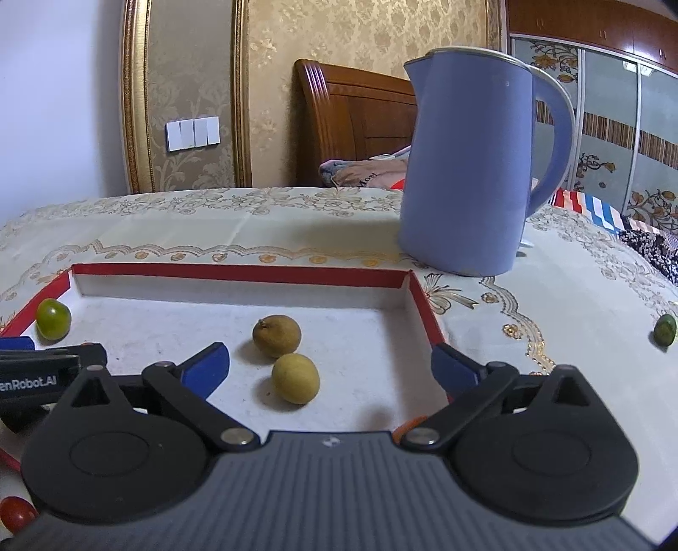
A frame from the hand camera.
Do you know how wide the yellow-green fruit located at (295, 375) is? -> I'd say 2.7 cm.
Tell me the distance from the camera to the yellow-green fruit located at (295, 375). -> Maybe 16.2 cm.
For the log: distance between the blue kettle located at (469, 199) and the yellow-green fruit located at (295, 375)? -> I get 23.3 cm.
